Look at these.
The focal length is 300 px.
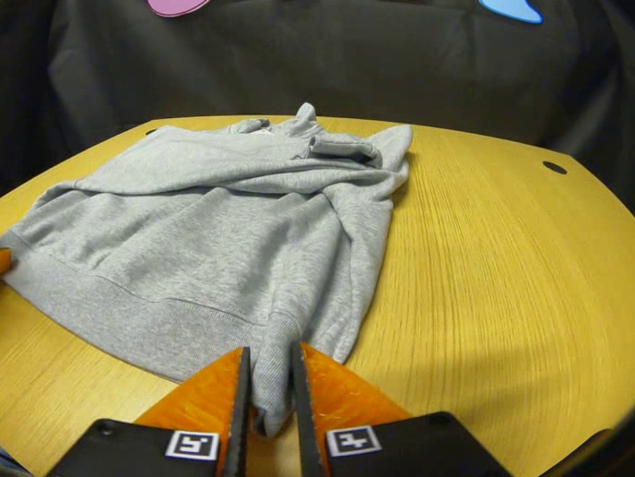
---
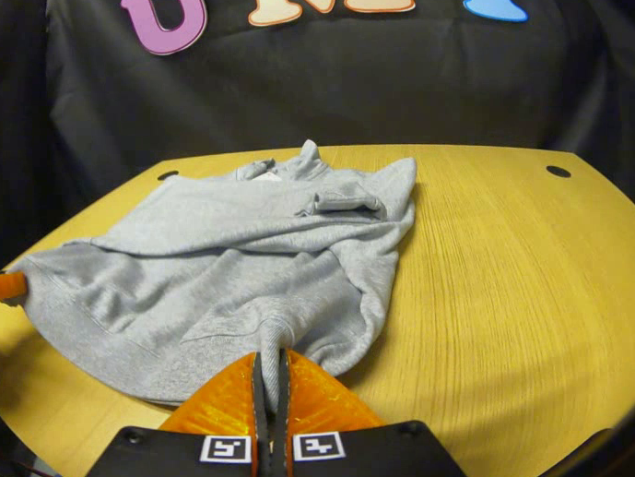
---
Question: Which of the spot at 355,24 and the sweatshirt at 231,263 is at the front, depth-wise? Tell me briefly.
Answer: The sweatshirt at 231,263 is closer.

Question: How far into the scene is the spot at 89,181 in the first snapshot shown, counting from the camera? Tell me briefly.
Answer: It's about 11.4 in away.

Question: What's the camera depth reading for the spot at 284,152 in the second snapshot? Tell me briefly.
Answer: About 26.6 in.

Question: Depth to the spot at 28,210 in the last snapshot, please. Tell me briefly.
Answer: 23.6 in, roughly.

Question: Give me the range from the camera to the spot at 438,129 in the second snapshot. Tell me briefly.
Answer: Close to 22.9 in.

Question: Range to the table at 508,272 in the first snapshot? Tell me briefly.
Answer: The table at 508,272 in the first snapshot sits about 8.3 in away.

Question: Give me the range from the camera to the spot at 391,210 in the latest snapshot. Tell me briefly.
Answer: Close to 12.9 in.

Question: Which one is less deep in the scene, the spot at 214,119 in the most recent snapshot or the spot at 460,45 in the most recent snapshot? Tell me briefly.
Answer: The spot at 460,45 in the most recent snapshot sits closer.

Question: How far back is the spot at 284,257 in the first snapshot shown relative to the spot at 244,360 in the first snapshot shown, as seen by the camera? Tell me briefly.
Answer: Just about 3.4 in.

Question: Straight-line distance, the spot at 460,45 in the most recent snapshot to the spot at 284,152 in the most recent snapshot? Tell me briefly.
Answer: Approximately 20.1 in.

